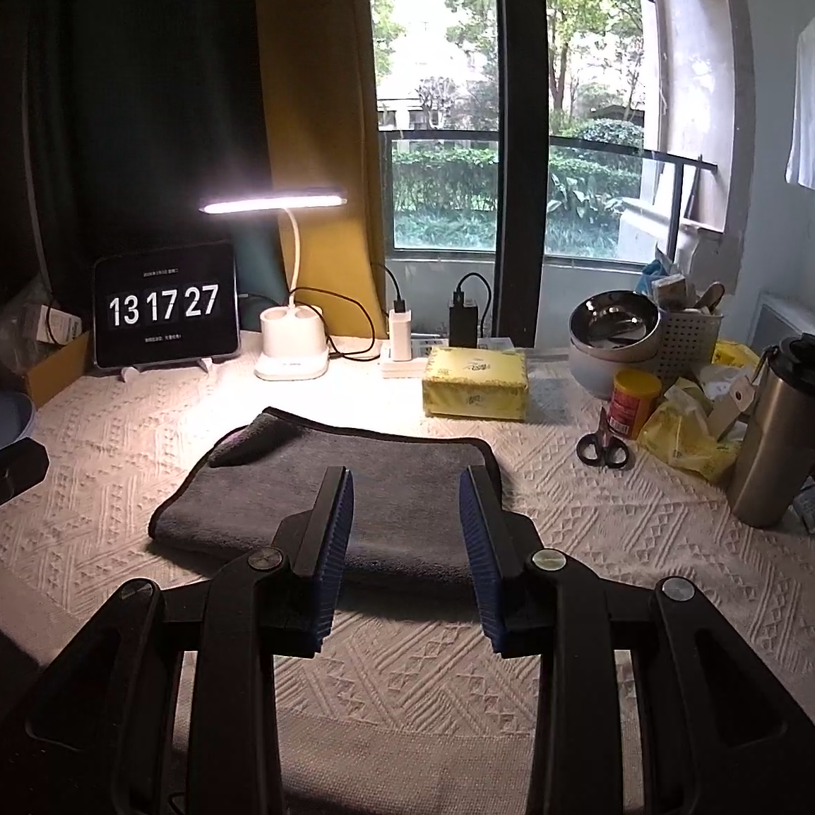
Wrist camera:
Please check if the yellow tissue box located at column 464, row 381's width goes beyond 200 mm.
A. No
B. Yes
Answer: A
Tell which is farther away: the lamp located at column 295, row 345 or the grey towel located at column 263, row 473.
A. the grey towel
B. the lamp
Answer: B
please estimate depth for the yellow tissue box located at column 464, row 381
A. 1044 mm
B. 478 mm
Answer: B
